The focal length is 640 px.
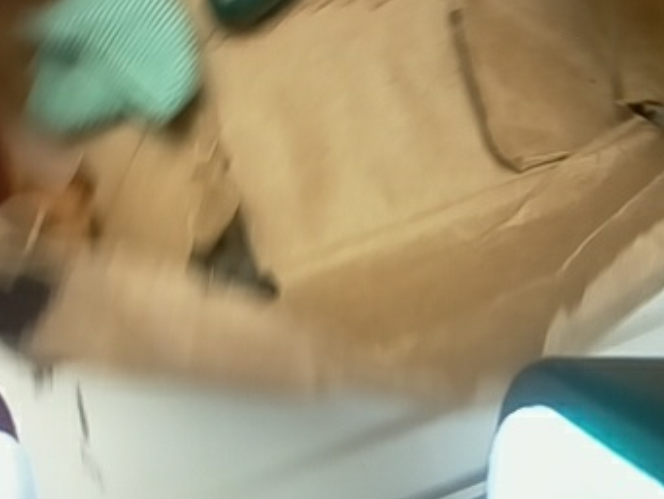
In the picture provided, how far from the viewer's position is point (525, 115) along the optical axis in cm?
24.7

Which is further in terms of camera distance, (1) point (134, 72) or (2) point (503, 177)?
(2) point (503, 177)

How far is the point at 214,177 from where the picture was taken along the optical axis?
0.728 feet

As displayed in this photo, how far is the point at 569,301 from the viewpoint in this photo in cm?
12.8

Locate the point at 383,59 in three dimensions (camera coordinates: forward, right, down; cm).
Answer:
(25.0, 2.1, -7.4)

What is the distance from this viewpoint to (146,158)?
23.6 cm

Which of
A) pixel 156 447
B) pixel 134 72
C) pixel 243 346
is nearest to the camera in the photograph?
pixel 243 346

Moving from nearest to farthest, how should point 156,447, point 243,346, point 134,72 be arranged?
point 243,346 → point 134,72 → point 156,447

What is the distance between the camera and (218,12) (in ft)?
0.744

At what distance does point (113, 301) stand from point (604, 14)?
0.223 metres

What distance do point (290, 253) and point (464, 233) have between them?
0.215 feet

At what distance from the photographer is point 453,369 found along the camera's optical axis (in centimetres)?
13.0

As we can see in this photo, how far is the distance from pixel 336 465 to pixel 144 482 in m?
0.074

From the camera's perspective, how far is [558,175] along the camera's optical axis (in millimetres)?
246

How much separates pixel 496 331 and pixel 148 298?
6.9 centimetres

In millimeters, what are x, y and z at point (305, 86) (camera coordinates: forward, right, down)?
(246, -9, -63)

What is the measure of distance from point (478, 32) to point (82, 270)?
0.615 ft

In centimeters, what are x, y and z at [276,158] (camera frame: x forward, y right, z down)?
(24.5, -2.1, -3.5)

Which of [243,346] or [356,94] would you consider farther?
[356,94]

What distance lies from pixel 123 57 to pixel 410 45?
0.365 ft

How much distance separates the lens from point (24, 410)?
23.8 centimetres

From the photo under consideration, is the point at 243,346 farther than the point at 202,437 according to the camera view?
No

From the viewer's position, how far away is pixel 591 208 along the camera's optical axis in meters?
0.222
